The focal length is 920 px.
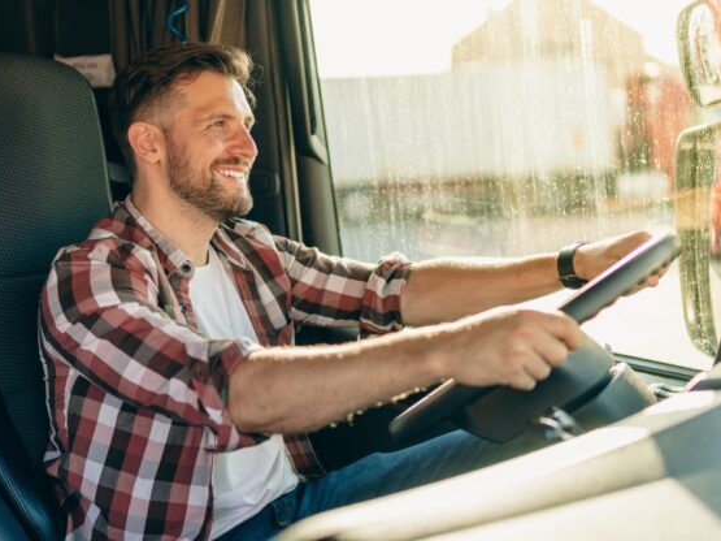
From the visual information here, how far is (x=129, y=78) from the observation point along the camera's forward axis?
185 centimetres

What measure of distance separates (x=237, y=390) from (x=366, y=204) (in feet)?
3.90

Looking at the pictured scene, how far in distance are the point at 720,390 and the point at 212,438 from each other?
0.75 m

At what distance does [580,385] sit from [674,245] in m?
0.21

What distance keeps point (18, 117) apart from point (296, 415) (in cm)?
70

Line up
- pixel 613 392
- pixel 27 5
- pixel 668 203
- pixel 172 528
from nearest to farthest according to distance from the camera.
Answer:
pixel 613 392, pixel 172 528, pixel 668 203, pixel 27 5

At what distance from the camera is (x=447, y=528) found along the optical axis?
74 cm

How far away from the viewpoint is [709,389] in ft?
3.21

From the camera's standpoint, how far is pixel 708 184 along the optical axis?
160 cm

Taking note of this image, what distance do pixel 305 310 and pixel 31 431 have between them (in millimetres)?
669

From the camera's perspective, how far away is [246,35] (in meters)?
2.18

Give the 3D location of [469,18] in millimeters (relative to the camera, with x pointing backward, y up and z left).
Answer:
(-1881, 517, -225)

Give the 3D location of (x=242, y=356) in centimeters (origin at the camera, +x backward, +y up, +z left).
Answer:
(-116, -11, 15)

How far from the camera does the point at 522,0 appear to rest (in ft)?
5.91

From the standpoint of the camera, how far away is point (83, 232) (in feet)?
5.16

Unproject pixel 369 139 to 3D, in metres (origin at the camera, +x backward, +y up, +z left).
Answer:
(-2.24, 0.32, -0.02)

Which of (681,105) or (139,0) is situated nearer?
(681,105)

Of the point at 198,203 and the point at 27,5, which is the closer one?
the point at 198,203

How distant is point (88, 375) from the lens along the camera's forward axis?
4.32ft

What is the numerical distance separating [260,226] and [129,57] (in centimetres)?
55

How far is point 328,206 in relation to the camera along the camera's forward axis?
229 cm

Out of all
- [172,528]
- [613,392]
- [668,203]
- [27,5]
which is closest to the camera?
[613,392]
